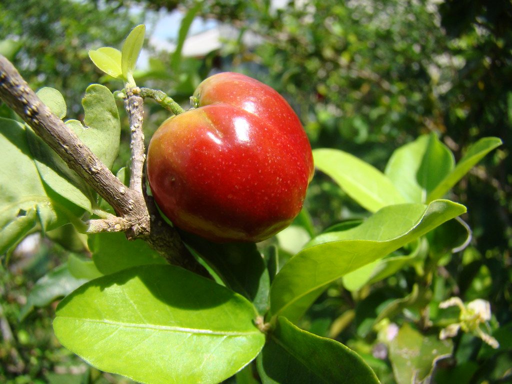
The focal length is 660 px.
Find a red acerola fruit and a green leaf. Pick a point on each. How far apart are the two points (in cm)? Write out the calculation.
Red acerola fruit: at (232, 163), depth ≈ 9.0 cm
Green leaf: at (352, 252), depth ≈ 9.2 cm
Gap in the image plane ≈ 2.1 cm
Depth gap = 9.2 − 9.0 = 0.2 cm
Straight-line distance = √(gap in the image plane² + depth gap²) = √(2.1² + 0.2²) = 2.1 cm
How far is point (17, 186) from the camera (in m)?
0.087
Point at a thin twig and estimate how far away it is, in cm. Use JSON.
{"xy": [136, 141], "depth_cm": 9.5}
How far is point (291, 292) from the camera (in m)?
0.101
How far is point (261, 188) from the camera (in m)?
0.091
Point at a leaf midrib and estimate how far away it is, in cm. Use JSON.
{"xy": [165, 327], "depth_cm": 9.5}
